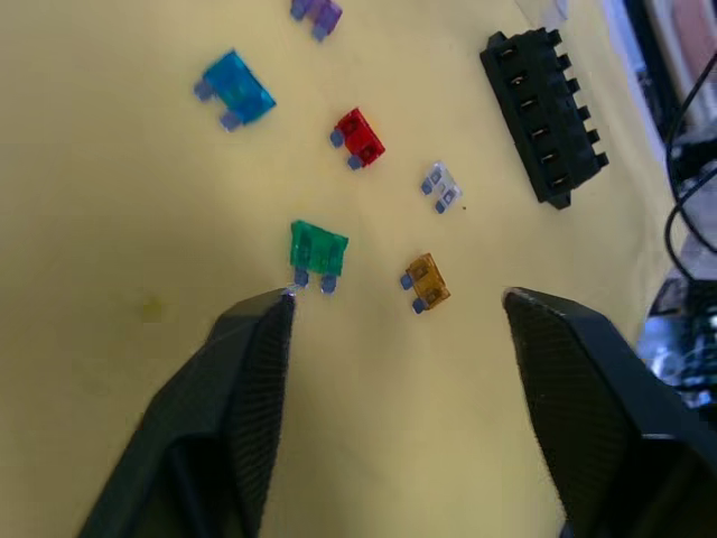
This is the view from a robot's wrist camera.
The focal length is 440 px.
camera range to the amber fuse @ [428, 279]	160 mm
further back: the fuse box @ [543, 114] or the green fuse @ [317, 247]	the fuse box
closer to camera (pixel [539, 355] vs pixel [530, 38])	pixel [539, 355]
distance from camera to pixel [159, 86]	117 mm
